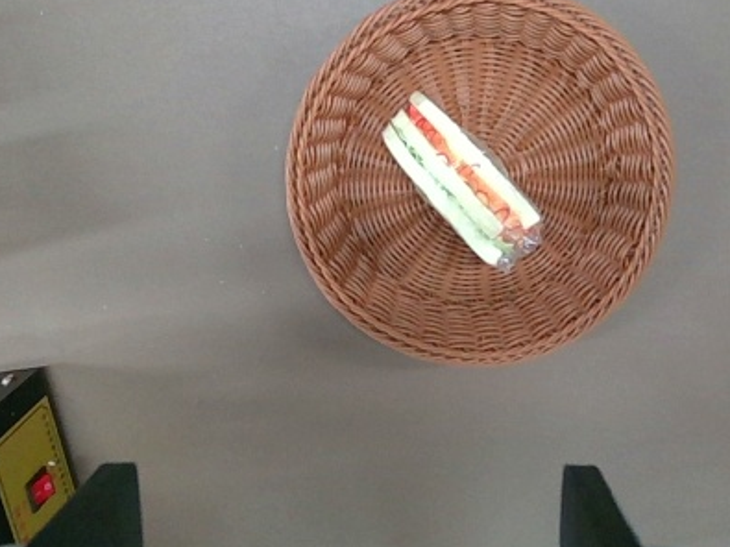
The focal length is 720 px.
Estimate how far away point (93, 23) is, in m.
0.56
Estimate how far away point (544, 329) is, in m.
0.58
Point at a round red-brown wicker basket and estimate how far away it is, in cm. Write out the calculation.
Location: (350, 274)
Edge pixels: (287, 171), (673, 171)
Size in the image = 673 - 287 = 386 px
Physical size ≈ 29.1 cm
Distance = focal length * physical size / size in the image = 720 * 29.1 / 386 = 54.3 cm
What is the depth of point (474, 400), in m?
0.64
